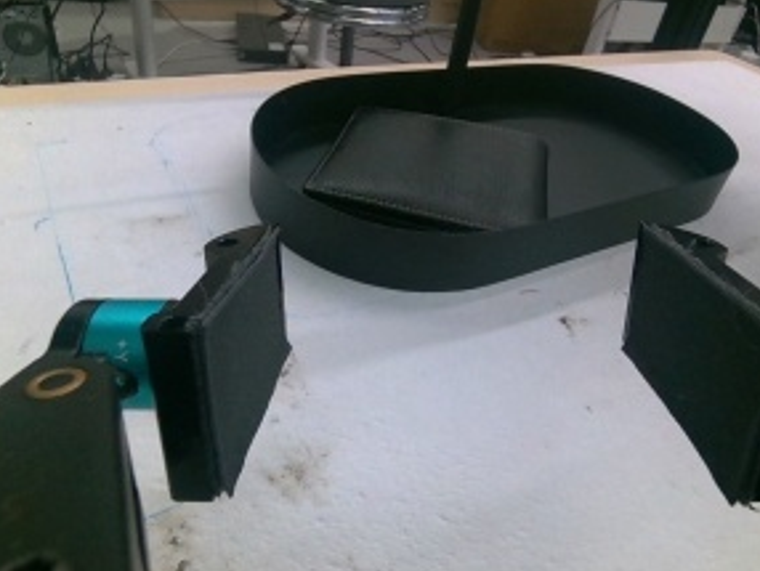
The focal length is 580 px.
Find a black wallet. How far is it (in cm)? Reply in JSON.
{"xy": [415, 171], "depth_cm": 28.8}
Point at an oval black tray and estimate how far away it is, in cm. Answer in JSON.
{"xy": [644, 158], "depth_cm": 38.4}
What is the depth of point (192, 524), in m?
0.153
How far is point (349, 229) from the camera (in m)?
0.226
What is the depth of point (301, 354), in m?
0.205
